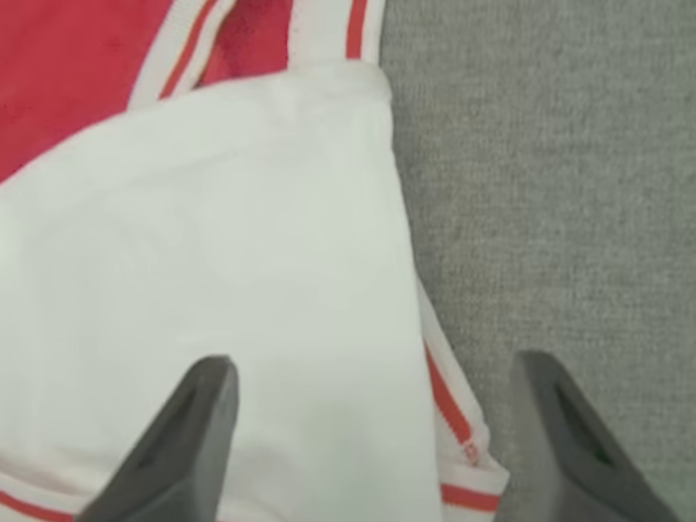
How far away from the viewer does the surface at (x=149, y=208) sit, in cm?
roughly 16.3 cm
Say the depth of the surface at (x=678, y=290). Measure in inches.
roughly 5.5 in
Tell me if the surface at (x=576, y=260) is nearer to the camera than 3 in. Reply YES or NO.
NO
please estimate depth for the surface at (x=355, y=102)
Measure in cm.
roughly 14.9 cm
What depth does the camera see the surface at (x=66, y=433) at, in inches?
roughly 6.4 in
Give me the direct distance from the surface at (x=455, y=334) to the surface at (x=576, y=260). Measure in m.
roughly 0.029 m
